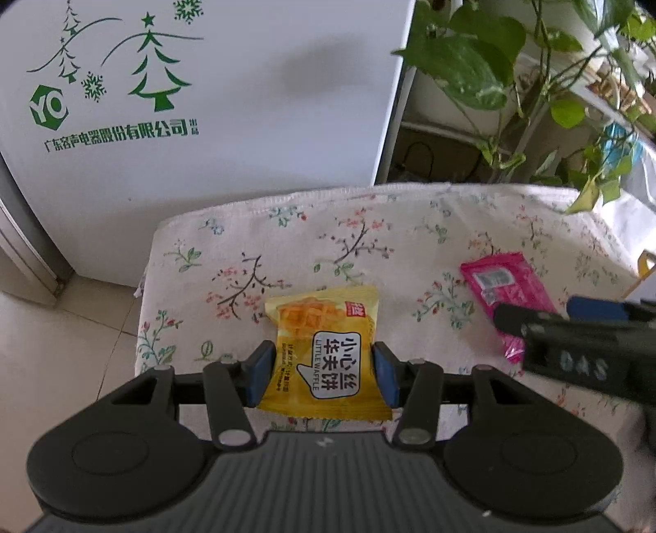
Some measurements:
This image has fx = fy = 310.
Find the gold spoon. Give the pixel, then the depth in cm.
Not found
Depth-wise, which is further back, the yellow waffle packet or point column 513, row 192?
Point column 513, row 192
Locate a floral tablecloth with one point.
column 410, row 229
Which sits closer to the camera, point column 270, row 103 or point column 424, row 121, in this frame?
Point column 270, row 103
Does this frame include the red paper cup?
No
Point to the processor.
Processor not visible
